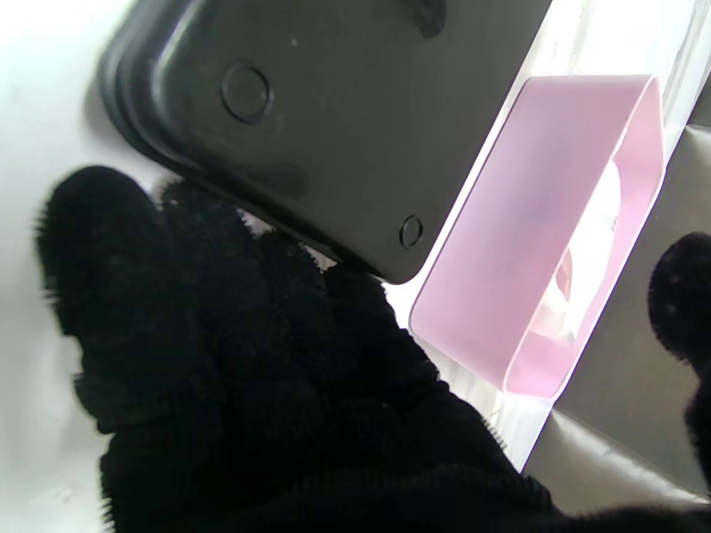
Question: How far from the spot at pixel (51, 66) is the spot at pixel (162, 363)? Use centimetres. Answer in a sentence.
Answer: The spot at pixel (162, 363) and the spot at pixel (51, 66) sit about 7.7 centimetres from each other.

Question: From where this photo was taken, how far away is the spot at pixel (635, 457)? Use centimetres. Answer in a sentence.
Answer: The estimated depth of the spot at pixel (635, 457) from the camera is 41.7 centimetres.

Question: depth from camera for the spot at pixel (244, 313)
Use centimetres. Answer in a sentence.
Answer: From the lens, the spot at pixel (244, 313) is about 7.6 centimetres away.

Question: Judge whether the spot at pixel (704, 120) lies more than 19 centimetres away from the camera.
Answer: Yes.

